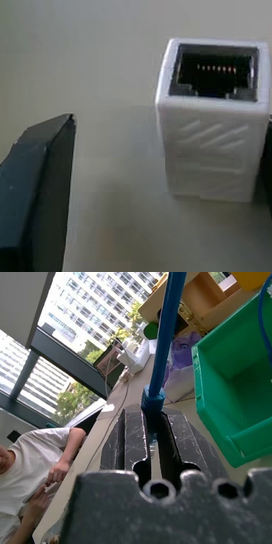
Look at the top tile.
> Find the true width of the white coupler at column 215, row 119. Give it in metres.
0.02 metres
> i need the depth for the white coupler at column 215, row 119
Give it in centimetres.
8 centimetres
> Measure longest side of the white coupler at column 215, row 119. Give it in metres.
0.04 metres
